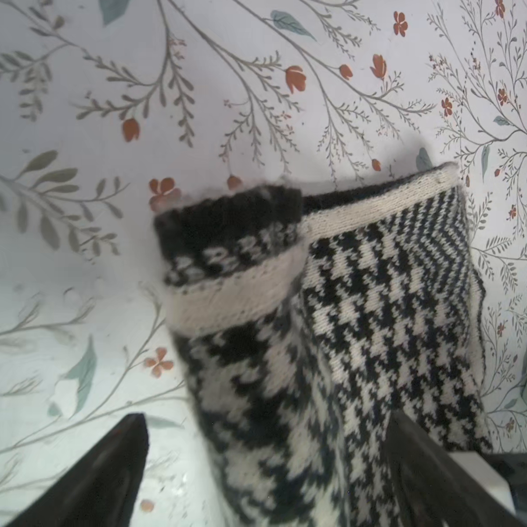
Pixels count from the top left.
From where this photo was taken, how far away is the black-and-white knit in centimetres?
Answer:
roughly 18.1 centimeters
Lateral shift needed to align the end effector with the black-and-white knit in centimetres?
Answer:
right 3.3 centimeters
